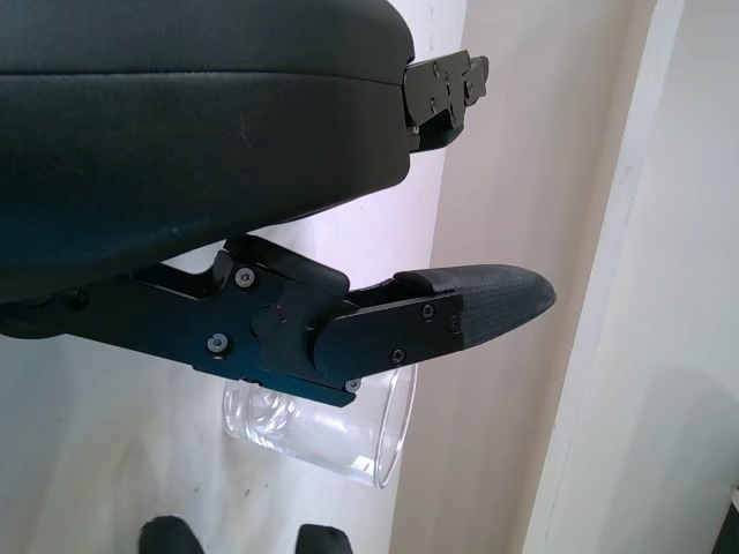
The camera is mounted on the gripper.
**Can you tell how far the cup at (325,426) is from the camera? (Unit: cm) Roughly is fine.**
18

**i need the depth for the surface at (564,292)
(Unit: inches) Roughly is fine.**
22

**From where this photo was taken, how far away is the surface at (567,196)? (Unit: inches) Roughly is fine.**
21

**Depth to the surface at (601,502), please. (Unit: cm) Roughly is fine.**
60

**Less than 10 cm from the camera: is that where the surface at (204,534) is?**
No

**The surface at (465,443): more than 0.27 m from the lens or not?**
Yes

